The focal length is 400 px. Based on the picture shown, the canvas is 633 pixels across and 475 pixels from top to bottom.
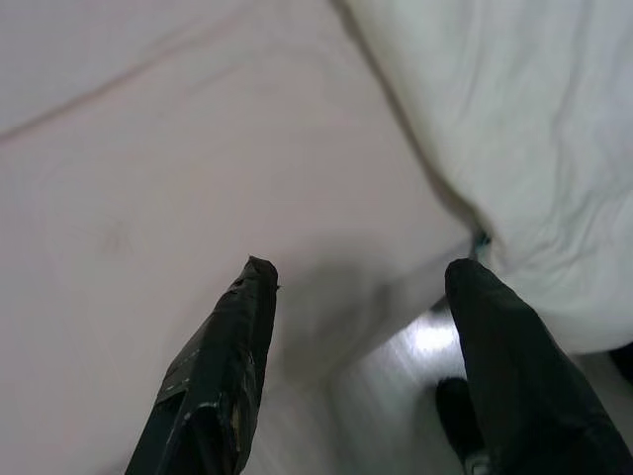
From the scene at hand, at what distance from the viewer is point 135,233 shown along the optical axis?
0.278 metres

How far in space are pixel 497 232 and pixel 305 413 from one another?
1.740 ft

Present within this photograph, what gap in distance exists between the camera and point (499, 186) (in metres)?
0.237

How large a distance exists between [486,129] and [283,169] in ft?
0.423

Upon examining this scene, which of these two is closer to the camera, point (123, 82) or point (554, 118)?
point (554, 118)

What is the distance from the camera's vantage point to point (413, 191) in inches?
9.74

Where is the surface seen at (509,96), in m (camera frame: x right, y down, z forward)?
(0.117, -0.085, 0.242)

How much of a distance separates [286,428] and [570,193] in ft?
1.924

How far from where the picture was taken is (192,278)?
0.871 ft

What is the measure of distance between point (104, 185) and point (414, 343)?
527mm

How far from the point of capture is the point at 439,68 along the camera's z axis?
25.2 centimetres

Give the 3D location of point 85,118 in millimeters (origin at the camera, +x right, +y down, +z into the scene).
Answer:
(-176, -90, 302)

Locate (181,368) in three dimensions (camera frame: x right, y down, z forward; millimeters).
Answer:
(-24, 23, 70)

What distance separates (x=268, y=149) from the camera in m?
0.270

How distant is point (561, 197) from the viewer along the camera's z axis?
0.227 m

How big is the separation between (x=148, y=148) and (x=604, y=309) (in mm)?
305

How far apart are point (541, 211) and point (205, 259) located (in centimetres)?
20.8

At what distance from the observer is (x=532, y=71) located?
0.795 feet

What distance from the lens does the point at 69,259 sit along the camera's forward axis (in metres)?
0.283
